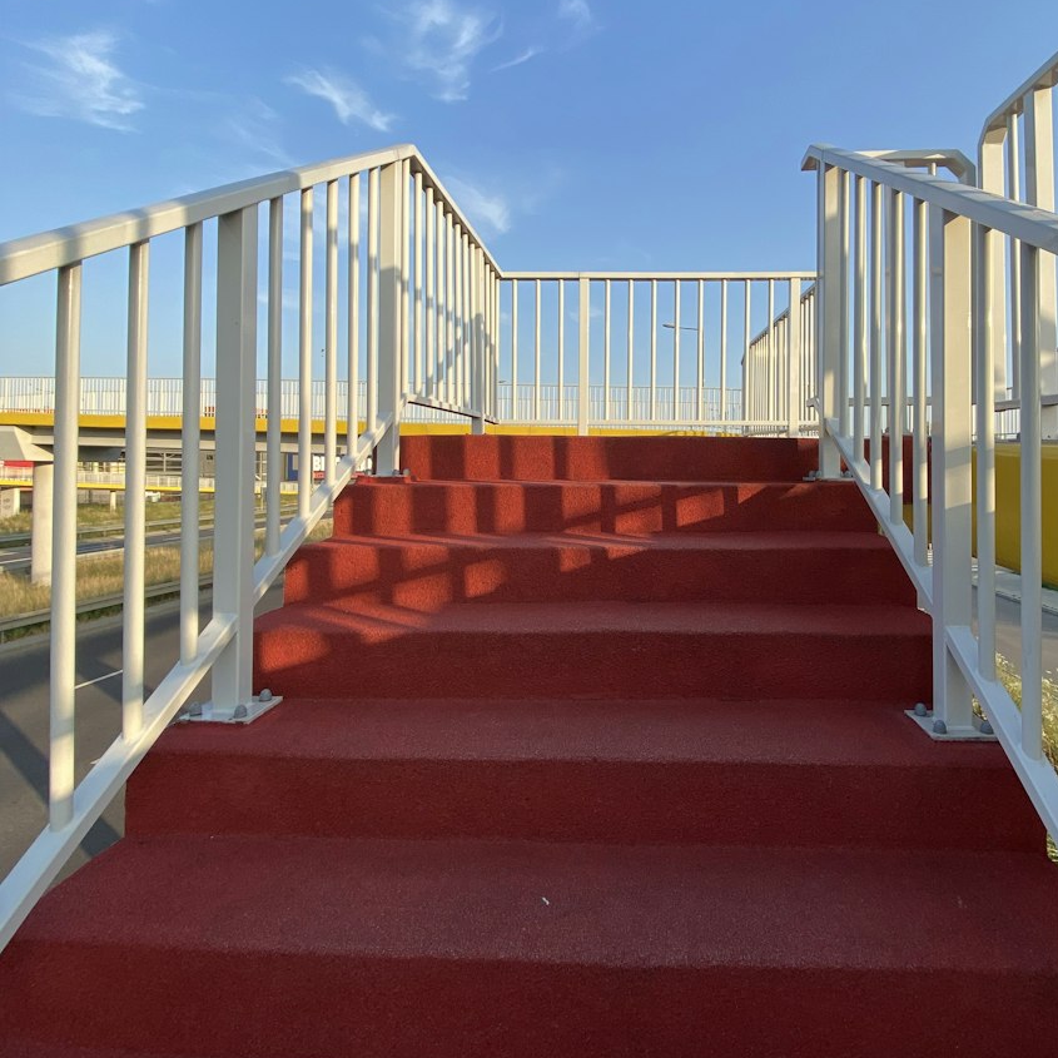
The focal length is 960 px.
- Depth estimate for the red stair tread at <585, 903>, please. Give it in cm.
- 161.7 cm
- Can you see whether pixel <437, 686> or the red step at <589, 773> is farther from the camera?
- pixel <437, 686>
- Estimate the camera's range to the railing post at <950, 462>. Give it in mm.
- 1956 mm
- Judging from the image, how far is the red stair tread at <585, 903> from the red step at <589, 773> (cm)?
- 24.9 cm
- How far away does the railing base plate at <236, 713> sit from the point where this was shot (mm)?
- 1997 mm
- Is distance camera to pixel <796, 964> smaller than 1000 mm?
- no
